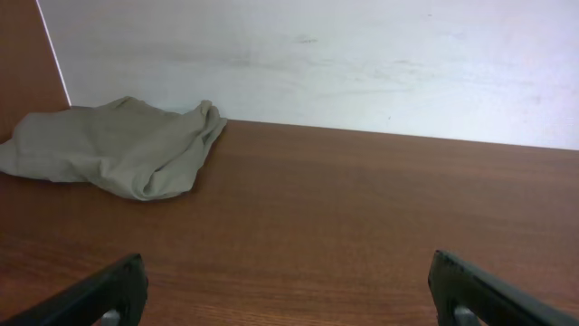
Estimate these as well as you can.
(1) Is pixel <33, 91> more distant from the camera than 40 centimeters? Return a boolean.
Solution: true
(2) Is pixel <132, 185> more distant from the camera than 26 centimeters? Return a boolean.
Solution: true
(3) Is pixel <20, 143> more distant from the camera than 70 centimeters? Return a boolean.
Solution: false
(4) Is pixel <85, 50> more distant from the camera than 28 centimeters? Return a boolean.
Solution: true
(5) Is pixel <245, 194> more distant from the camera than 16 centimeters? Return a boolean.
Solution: true
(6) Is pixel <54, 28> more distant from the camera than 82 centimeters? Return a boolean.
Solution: false
